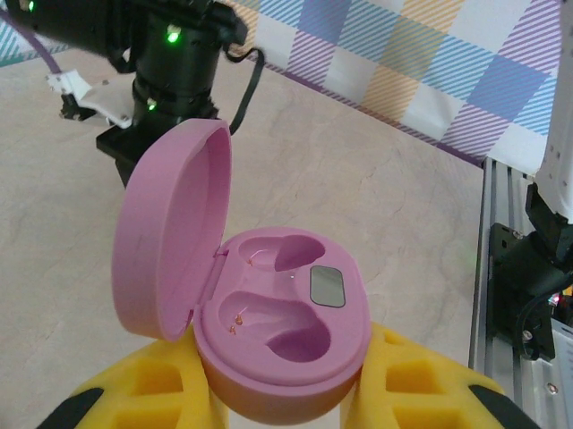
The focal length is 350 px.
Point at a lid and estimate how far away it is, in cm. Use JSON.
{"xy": [154, 236], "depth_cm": 5.2}
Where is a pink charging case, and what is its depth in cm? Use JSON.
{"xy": [273, 298], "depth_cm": 8.2}
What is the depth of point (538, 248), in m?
0.39
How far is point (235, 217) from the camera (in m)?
0.41
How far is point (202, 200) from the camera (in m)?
0.10
